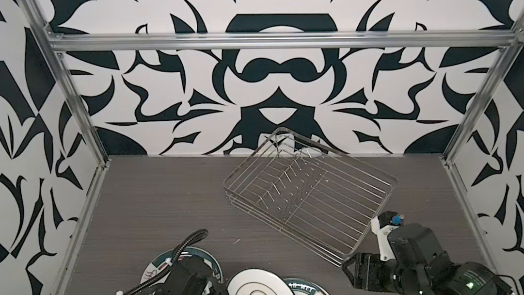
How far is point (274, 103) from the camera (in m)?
1.11
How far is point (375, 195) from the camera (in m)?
1.11
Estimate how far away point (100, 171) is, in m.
1.26
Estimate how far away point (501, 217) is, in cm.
102.8
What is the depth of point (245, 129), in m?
1.18
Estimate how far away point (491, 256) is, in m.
1.05
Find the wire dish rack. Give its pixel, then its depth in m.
(325, 200), 1.096 m
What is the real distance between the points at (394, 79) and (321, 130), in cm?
26.7
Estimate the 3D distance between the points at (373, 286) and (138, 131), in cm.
87.8
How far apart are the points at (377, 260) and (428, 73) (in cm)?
65.7
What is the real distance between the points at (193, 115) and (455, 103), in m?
0.81
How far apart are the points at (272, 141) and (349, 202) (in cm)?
31.8
